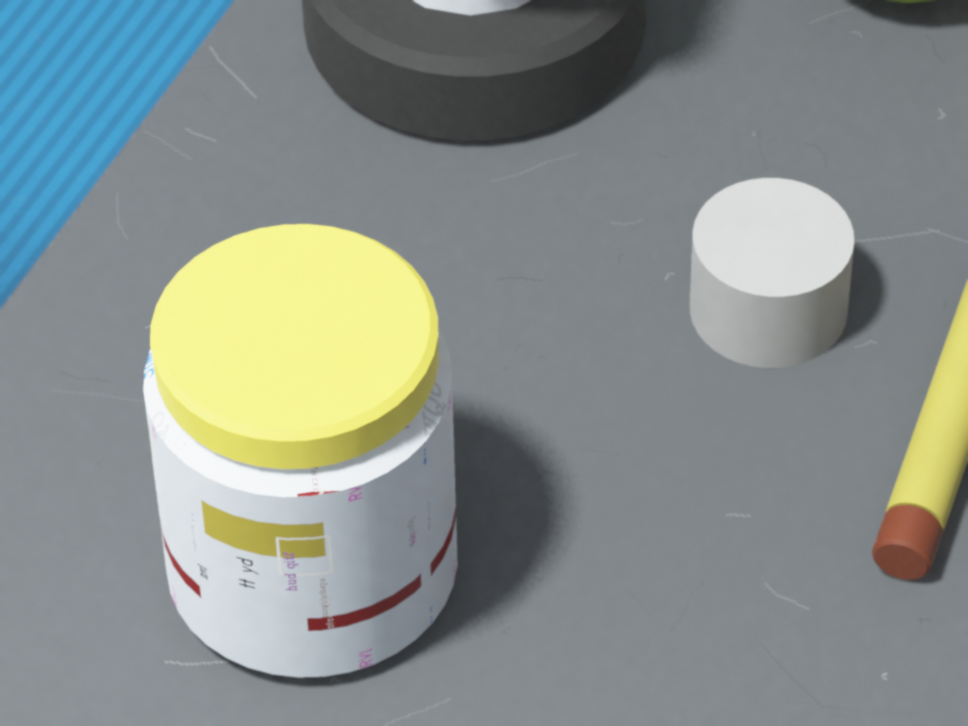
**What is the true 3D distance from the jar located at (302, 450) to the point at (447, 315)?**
16 cm

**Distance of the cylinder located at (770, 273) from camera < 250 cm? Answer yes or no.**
yes

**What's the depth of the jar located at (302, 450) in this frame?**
93 cm

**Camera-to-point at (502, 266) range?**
110 cm

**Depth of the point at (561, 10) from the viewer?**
112 cm

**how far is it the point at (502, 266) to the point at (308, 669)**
16 cm

